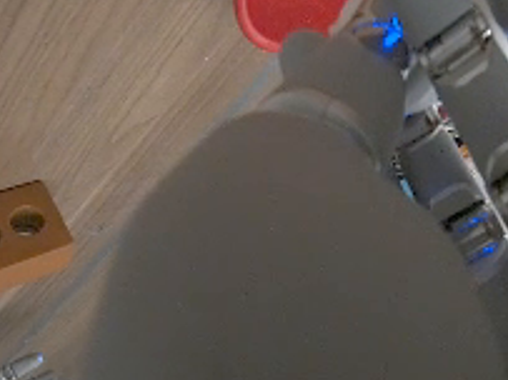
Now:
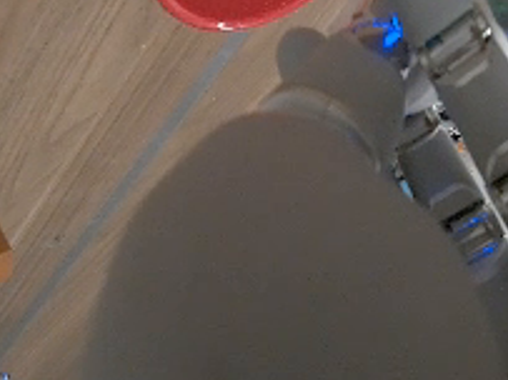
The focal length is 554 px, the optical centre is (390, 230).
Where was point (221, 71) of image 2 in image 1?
[269, 79]
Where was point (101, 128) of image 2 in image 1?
[157, 130]
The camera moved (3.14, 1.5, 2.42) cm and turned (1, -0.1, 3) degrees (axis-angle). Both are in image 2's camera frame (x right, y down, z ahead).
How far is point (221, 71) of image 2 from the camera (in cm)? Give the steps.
Match in image 1: (269, 79)
Lens distortion: small, but non-square pixels can throw off triangulation
Depth ≈ 47.3 cm
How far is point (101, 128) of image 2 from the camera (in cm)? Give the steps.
Match in image 1: (157, 130)
Lens distortion: small, but non-square pixels can throw off triangulation
Depth ≈ 43.0 cm
